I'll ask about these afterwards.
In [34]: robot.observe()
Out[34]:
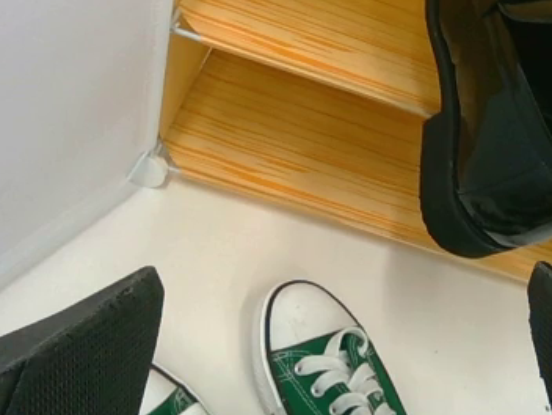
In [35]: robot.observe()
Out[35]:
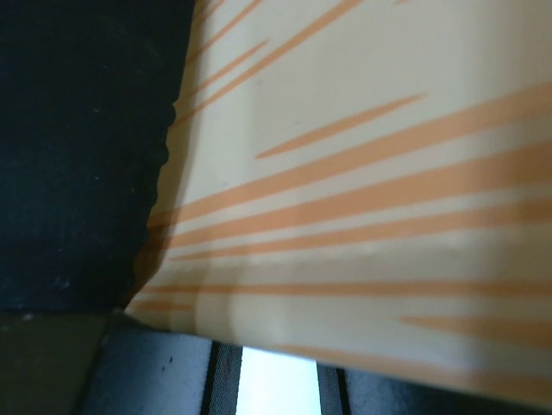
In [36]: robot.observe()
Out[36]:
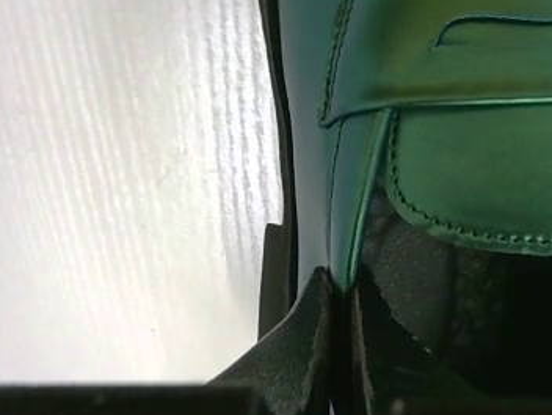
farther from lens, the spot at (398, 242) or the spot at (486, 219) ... the spot at (398, 242)
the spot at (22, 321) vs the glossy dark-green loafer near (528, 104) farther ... the spot at (22, 321)
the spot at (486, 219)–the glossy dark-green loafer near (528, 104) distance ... 2.3 cm
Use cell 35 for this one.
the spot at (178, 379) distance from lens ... 5.6 cm
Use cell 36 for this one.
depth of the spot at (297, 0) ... 14.1 cm
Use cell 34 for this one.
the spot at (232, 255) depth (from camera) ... 51.2 cm
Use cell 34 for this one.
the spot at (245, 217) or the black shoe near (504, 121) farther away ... the spot at (245, 217)
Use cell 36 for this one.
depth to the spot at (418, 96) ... 11.3 cm
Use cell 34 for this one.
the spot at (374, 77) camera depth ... 44.8 cm
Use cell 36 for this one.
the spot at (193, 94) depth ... 23.9 cm
